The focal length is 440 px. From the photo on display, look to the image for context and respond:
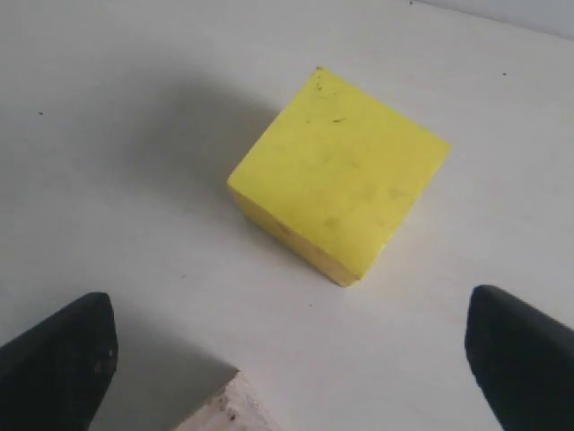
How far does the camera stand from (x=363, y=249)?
0.486ft

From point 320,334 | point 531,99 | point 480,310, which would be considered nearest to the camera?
point 480,310

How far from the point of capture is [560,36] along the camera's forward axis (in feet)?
0.773

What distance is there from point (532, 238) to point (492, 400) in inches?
4.74

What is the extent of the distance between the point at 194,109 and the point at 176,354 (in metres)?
0.120

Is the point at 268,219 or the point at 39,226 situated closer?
the point at 268,219

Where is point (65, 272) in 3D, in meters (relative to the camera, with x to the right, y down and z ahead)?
(-0.103, 0.035, 0.210)

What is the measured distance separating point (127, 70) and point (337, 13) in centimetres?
11.7

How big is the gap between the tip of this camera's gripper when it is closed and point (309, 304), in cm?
8.4

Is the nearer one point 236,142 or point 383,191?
point 383,191

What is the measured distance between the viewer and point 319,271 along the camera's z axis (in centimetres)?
20.6

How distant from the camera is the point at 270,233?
0.692 ft

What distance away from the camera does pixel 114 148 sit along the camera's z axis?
226 millimetres

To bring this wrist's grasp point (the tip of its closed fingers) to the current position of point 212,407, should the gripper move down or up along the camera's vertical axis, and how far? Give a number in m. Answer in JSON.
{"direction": "down", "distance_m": 0.036}

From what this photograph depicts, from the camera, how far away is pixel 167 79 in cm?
23.5

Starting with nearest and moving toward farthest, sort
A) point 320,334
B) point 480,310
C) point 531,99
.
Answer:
point 480,310
point 320,334
point 531,99

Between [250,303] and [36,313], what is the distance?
3.90 inches

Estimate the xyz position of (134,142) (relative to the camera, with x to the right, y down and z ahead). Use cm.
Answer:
(-7.7, -2.8, 22.7)

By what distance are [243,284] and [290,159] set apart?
75 millimetres

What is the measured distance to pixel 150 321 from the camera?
0.203 metres

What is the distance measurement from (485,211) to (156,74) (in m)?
0.180

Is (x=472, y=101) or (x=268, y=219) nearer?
(x=268, y=219)

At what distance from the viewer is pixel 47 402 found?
3.51 inches

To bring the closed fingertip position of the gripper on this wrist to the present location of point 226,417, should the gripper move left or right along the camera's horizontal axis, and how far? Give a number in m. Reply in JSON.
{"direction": "left", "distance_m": 0.021}

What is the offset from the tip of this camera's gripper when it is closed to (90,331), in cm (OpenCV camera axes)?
(-4.8, -0.2, -1.5)

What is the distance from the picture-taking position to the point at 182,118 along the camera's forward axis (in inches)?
9.02

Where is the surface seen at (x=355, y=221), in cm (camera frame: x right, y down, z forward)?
(2.4, 0.8, 15.1)
